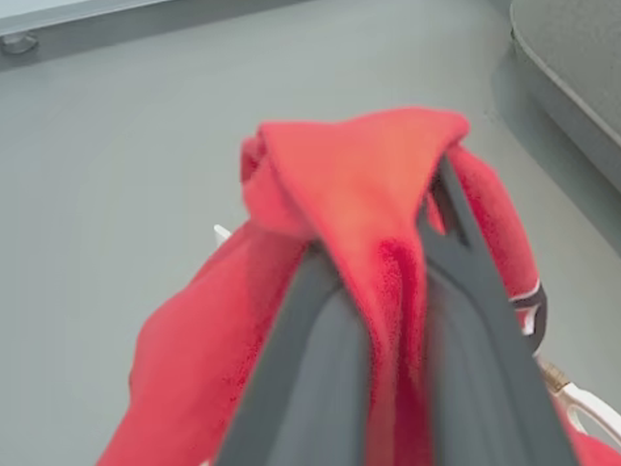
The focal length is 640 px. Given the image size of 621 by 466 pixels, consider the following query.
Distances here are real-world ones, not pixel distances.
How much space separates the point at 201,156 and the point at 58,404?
0.923 ft

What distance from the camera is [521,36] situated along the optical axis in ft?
2.00

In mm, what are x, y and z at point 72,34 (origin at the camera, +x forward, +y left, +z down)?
(821, 301, -254)

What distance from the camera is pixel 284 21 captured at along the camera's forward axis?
2.759ft

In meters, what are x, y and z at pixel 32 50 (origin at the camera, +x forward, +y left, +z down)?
(0.803, 0.342, -0.227)

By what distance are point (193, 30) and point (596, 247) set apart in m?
0.56

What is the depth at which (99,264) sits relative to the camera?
62.7 cm

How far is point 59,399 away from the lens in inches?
21.80

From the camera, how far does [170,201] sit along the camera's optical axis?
667 mm

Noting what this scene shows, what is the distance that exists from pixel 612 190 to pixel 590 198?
2.9 cm

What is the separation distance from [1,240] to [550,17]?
56.4 cm

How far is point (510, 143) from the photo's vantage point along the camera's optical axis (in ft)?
2.33

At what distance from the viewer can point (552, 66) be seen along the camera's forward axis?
0.58 meters

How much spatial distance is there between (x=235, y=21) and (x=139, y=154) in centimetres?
25.2

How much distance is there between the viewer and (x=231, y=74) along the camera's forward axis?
2.553 ft

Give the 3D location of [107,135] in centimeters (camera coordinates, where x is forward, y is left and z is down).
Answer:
(72.2, 22.3, -10.9)

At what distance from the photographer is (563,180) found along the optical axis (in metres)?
0.68
